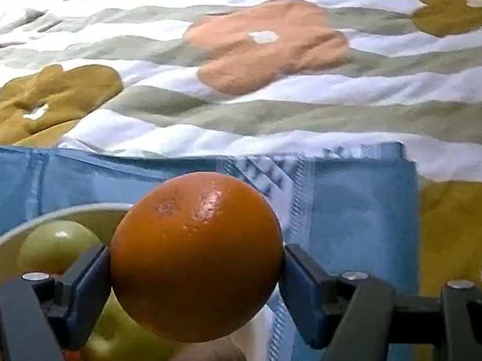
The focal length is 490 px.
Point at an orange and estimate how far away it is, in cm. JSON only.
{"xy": [197, 254], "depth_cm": 12.2}
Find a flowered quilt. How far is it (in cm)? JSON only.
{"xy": [273, 42], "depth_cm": 81.2}
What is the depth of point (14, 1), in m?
1.153
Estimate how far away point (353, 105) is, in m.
0.671
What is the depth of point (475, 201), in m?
0.493
